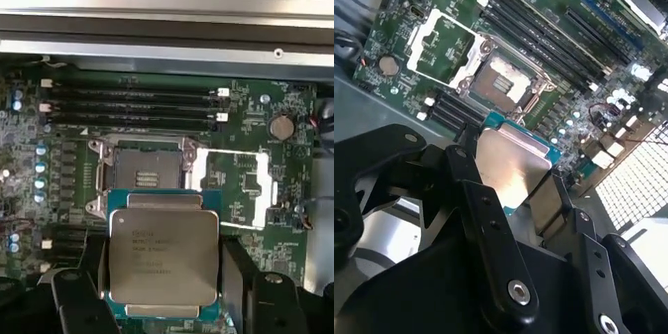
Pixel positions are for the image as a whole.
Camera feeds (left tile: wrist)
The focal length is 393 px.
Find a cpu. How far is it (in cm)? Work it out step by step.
Location: (162, 256)
Edges: (160, 317), (162, 190)
Span in the image = √((162 − 160)² + (317 − 190)²) = 127 px
Actual span ≈ 5.0 cm
Depth = focal length × actual span ÷ span in the image = 393 × 5.0 ÷ 127 = 15.5 cm
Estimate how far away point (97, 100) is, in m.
0.34
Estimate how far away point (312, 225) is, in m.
0.36
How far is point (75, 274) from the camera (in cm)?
11.7
